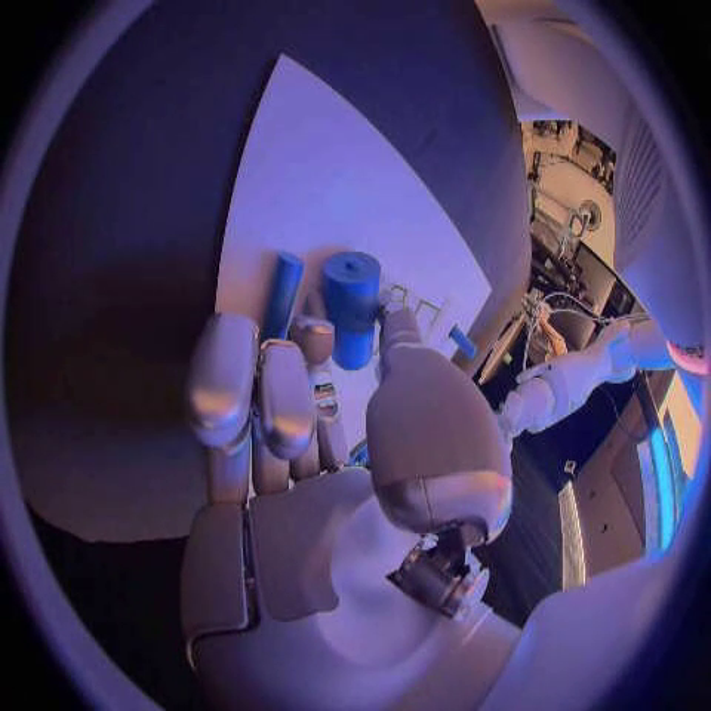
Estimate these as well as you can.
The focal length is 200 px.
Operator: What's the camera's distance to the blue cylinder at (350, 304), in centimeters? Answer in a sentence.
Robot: From the lens, the blue cylinder at (350, 304) is about 12 centimeters away.
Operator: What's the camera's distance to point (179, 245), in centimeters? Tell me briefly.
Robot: From the lens, point (179, 245) is about 7 centimeters away.
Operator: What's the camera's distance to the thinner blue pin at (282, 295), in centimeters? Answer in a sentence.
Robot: From the lens, the thinner blue pin at (282, 295) is about 10 centimeters away.
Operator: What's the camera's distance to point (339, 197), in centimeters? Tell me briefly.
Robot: From the lens, point (339, 197) is about 10 centimeters away.
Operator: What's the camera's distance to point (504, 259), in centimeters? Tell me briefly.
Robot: From the lens, point (504, 259) is about 29 centimeters away.
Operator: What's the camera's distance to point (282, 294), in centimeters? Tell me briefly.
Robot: From the lens, point (282, 294) is about 10 centimeters away.
